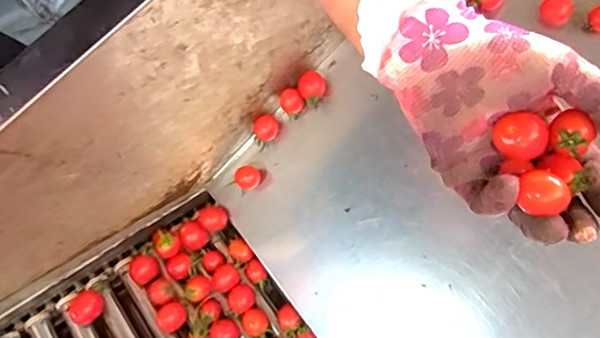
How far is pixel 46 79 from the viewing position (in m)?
0.37

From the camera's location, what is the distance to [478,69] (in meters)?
0.24

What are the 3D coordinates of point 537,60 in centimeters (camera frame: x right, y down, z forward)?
(12.1, -5.5, 23.4)

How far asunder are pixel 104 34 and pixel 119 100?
64 millimetres

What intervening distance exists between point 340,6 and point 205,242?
1.227ft

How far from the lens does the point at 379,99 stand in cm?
52.0

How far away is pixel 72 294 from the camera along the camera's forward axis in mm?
577

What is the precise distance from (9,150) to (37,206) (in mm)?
78

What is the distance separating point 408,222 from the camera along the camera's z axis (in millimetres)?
488

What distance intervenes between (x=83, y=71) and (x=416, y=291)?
1.120ft

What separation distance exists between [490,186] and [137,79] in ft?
0.95

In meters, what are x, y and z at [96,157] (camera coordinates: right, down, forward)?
(-0.169, -0.012, 0.448)

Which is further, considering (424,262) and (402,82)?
(424,262)

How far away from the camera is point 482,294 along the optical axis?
0.45m

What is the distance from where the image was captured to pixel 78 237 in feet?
1.73

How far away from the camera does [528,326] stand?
0.43m

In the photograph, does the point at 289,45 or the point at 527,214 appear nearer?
the point at 527,214

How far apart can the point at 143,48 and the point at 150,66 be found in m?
0.02

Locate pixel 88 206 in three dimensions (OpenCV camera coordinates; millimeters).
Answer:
(-192, 33, 495)

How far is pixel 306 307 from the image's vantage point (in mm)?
519

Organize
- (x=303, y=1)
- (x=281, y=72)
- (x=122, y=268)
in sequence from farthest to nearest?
(x=122, y=268), (x=281, y=72), (x=303, y=1)

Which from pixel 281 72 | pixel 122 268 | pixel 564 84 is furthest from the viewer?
pixel 122 268
